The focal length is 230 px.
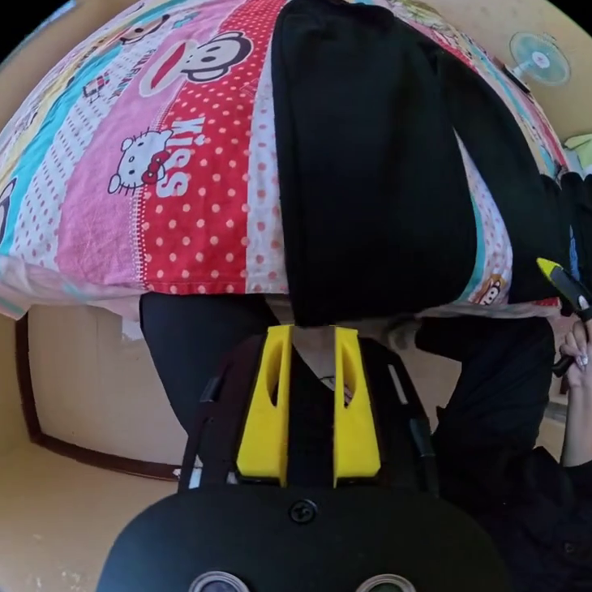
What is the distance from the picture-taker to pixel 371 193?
24.6 centimetres

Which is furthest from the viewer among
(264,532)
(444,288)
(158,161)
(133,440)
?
(133,440)

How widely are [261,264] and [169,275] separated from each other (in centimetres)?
10.2

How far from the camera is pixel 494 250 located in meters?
0.29

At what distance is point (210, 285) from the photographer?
0.788 ft

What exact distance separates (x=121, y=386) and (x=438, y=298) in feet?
4.11

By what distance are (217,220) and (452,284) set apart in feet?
1.04

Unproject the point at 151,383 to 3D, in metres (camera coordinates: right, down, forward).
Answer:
(-0.677, 0.372, 0.886)

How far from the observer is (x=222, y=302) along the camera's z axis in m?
0.25

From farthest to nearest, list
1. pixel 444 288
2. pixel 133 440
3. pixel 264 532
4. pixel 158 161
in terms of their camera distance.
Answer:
pixel 133 440
pixel 444 288
pixel 158 161
pixel 264 532

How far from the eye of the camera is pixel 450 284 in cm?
28.4

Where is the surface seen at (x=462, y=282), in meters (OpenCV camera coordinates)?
(0.245, -0.028, 0.285)

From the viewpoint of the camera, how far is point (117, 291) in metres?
0.25

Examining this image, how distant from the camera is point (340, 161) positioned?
0.784 feet

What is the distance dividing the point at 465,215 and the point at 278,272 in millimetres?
279

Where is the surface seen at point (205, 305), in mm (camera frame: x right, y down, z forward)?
(-99, 8, 241)

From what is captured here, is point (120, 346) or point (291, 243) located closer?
point (291, 243)

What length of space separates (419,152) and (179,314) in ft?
1.24

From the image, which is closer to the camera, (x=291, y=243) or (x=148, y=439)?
(x=291, y=243)

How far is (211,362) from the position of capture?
21.9 cm

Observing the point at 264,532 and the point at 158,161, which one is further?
the point at 158,161

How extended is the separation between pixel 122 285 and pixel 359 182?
303 millimetres

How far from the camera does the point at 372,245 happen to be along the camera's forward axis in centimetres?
25.6
